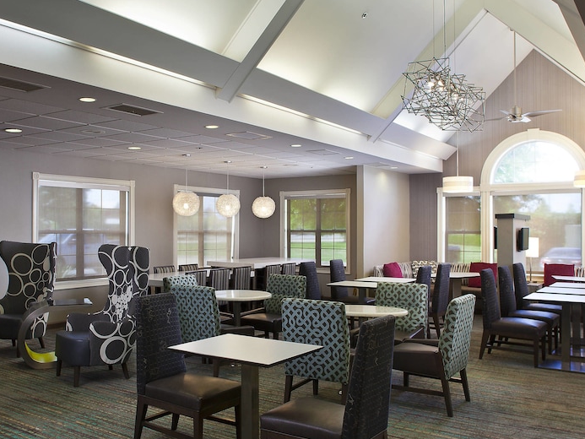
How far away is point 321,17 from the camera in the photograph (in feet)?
20.8

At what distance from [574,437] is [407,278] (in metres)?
6.21

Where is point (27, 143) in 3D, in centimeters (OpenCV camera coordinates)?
(-341, -98, 709)

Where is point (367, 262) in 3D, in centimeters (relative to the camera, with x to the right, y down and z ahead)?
(133, 78, 1034)

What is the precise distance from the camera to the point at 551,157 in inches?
417

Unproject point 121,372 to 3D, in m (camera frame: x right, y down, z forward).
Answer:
(-1.77, 1.58, 5.74)

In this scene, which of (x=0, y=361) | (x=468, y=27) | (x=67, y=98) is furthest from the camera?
(x=468, y=27)

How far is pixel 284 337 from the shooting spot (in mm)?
4505

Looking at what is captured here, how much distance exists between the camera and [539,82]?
1073 cm

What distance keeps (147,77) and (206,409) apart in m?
2.93

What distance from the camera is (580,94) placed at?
1029cm

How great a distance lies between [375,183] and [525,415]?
6.43 m

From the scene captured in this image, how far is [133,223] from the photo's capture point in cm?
933

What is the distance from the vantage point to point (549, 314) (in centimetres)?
711

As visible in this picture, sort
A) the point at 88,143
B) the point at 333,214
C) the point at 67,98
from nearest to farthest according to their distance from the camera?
the point at 67,98
the point at 88,143
the point at 333,214

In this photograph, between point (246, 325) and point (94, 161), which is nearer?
point (246, 325)

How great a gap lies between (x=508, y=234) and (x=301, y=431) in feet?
21.8

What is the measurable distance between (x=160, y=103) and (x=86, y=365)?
2582mm

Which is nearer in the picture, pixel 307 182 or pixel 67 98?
pixel 67 98

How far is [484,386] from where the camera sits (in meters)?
5.55

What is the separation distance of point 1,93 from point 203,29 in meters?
1.86

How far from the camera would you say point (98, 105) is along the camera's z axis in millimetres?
5082

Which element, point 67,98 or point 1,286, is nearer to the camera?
point 67,98
